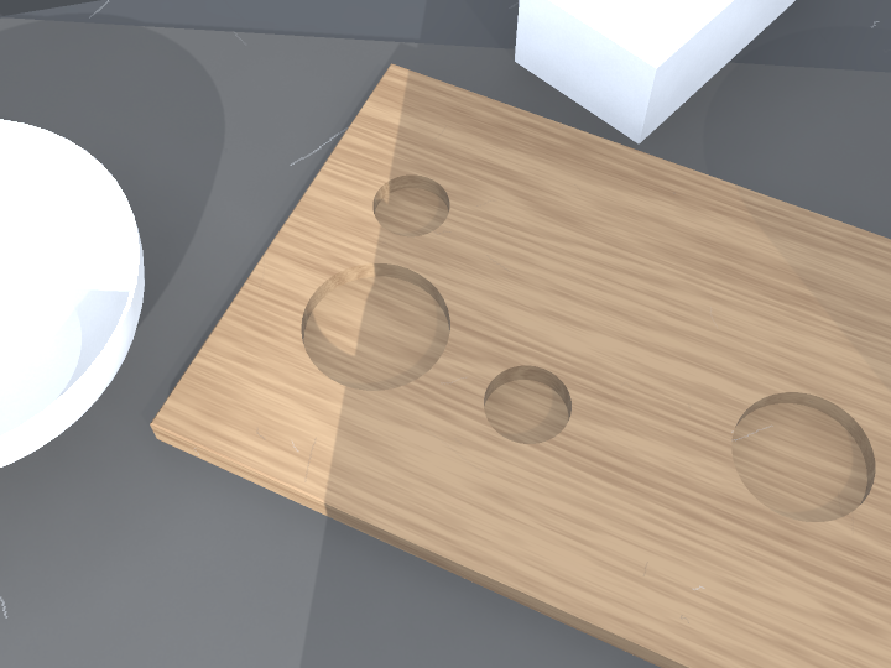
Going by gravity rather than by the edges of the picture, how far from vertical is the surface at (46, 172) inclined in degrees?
21
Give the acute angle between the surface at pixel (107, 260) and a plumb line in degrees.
41
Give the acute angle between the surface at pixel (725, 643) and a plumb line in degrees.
90
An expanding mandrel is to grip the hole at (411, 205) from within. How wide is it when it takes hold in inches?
1
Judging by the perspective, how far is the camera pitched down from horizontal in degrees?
59
